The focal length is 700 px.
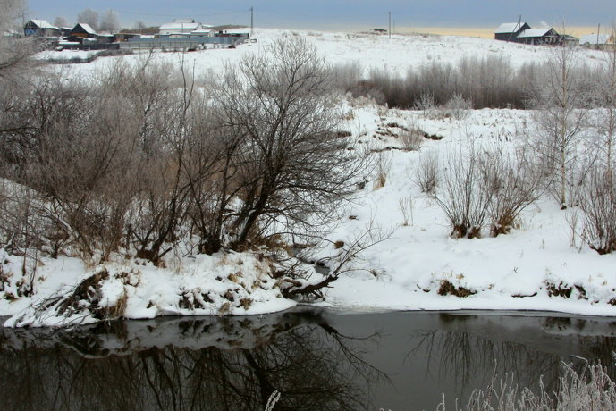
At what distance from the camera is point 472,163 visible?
15727 millimetres

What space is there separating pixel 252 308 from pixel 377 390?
3.84 m

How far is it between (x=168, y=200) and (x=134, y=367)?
424 cm

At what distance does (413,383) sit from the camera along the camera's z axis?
940 cm

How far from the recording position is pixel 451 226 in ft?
53.3

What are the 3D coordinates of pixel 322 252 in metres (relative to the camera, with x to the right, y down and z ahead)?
(0.30, 1.03, 15.47)

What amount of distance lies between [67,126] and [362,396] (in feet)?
35.5

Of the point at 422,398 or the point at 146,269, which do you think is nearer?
the point at 422,398

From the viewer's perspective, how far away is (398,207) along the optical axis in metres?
18.4

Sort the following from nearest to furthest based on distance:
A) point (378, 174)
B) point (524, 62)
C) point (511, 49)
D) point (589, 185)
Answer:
point (589, 185) < point (378, 174) < point (524, 62) < point (511, 49)

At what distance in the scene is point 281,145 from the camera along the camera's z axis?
1330 cm

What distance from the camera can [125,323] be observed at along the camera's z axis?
38.9 feet

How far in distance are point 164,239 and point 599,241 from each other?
28.2 feet

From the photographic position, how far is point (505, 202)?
1585 centimetres

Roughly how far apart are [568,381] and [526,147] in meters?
11.3

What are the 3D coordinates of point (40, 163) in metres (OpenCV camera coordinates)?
(-5.27, -0.82, 13.52)

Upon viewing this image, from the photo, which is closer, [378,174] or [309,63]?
[309,63]

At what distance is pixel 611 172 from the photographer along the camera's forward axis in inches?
593

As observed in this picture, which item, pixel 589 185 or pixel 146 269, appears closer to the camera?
pixel 146 269

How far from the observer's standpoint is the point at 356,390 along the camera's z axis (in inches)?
366

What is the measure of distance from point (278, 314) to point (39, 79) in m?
12.1

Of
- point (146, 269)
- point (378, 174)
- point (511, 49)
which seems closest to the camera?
point (146, 269)

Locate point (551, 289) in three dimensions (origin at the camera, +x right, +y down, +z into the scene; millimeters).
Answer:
(4452, 1538, 13166)
